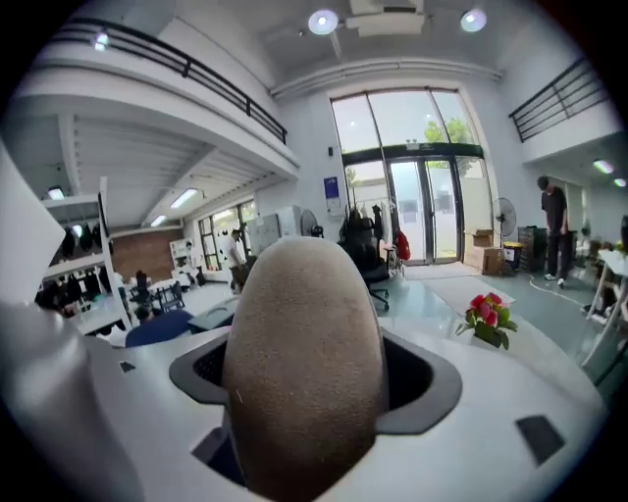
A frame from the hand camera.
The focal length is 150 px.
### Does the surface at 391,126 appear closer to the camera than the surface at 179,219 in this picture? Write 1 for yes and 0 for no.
1

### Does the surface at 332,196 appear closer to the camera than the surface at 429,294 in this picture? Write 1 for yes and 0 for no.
0

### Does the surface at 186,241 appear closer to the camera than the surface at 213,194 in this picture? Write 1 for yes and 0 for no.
0

